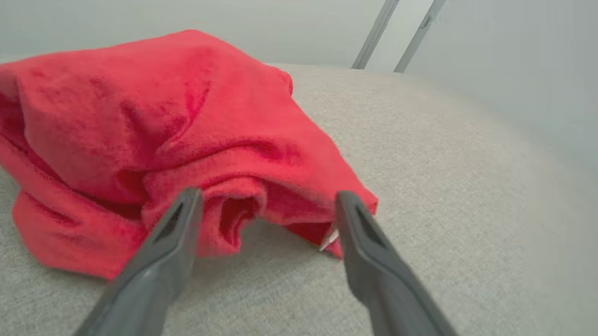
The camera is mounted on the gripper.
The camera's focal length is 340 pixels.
How much greater is the camera distance to point 522,86 than to point 511,204?
19.9 in.
I'd like the distance from the camera to point 260,171.
4.6 in.
Is point 425,136 less than 40 in out from the lens? Write 1 for yes and 0 for no.
1
Guess how far point 250,201 is from the lens.
4.8 in.
